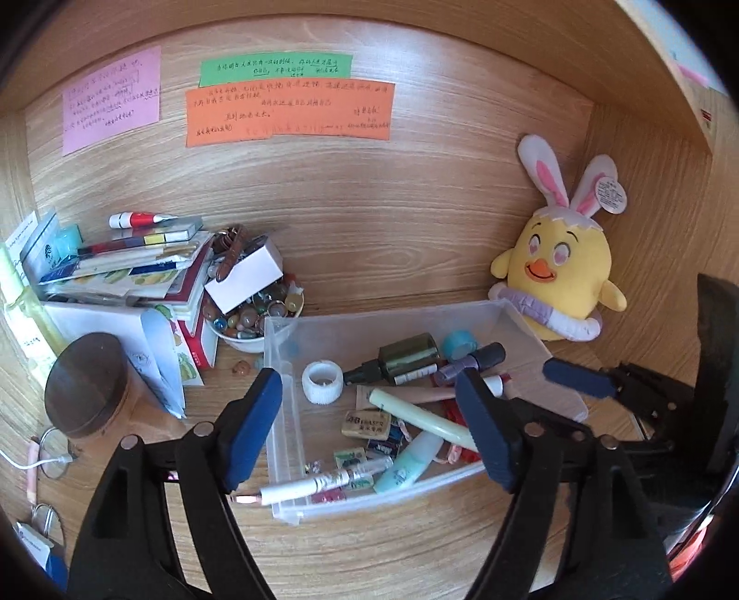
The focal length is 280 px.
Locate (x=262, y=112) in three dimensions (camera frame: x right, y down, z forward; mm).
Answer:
(-103, -180, 217)

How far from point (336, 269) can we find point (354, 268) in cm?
2.3

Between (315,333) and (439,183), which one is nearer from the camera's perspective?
(315,333)

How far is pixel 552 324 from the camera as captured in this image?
0.919ft

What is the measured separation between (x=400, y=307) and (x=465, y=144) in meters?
0.237

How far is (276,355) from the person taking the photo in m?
0.231

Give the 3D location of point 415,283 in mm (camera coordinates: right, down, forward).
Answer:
(66, -23, 403)

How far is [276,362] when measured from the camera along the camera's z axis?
220 mm

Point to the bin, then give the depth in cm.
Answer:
(415, 400), 25.0 cm

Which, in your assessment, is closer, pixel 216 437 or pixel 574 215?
pixel 216 437

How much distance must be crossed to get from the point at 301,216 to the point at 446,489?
0.312 meters

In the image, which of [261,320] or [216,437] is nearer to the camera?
[216,437]

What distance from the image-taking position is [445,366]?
11.31 inches

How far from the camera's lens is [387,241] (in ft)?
1.146

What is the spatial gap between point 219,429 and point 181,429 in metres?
0.121

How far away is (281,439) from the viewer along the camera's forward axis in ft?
0.562

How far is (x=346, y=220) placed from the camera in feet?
1.045

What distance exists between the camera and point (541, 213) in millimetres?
317
